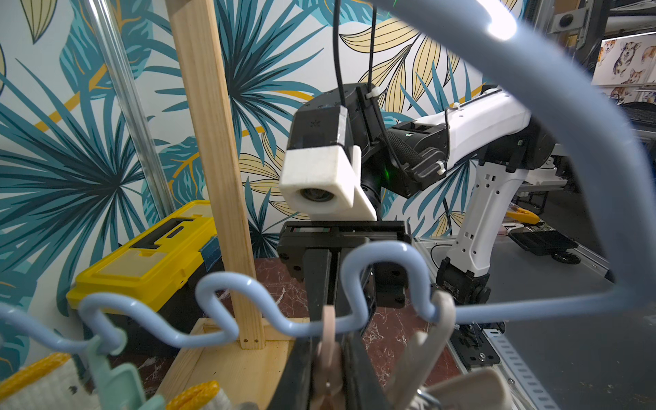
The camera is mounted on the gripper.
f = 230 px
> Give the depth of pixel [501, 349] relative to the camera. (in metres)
0.467
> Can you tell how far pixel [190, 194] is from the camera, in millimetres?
709
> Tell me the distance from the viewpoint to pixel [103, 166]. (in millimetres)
532
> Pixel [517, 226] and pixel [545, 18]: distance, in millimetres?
586
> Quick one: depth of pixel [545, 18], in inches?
21.7
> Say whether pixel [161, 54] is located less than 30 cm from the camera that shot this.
no
